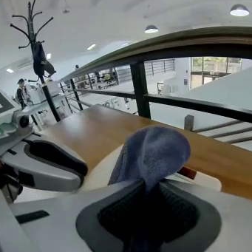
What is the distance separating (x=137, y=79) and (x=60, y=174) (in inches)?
19.46

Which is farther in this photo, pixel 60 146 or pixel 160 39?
pixel 160 39

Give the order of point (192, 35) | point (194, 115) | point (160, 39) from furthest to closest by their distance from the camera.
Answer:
point (194, 115), point (160, 39), point (192, 35)

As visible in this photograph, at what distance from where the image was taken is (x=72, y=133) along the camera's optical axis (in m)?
0.51

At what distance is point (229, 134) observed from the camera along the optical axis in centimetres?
160.1

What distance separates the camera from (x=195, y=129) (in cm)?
229.8

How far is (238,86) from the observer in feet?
3.87

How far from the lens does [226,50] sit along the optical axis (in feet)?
0.57

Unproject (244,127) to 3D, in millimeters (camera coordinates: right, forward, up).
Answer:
(2053, 1295, -31)

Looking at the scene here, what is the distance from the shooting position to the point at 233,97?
1315mm

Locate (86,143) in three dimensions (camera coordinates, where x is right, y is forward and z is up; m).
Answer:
(-0.143, 0.408, -0.061)

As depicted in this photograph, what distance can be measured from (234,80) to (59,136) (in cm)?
228.6

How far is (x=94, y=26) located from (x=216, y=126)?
7.35 meters

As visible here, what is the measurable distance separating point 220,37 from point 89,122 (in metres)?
0.60

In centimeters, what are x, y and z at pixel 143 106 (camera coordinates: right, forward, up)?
(9.1, 57.5, 10.1)

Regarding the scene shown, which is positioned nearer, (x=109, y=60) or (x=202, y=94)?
(x=109, y=60)

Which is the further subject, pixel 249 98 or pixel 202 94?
pixel 202 94

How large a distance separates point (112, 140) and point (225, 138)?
2.43 metres

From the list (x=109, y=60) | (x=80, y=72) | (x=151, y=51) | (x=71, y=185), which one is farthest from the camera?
(x=80, y=72)

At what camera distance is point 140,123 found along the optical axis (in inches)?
17.01

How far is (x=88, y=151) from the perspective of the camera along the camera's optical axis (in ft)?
1.19

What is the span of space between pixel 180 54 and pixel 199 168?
32.9cm

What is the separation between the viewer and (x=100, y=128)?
48.1 centimetres
